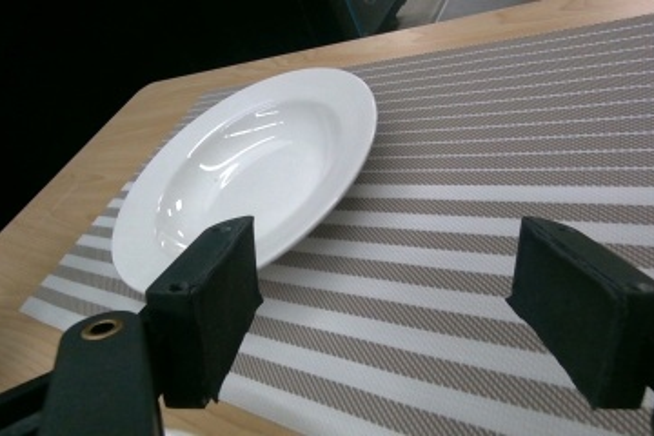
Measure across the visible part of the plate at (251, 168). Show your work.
Real size ≈ 20.4 cm
Edge pixels: (117, 271), (371, 93)
Apparent size = √((371 - 117)² + (271 - 93)²) = 310 px
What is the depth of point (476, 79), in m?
0.29
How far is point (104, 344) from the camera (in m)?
0.06
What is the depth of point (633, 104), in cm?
22.0
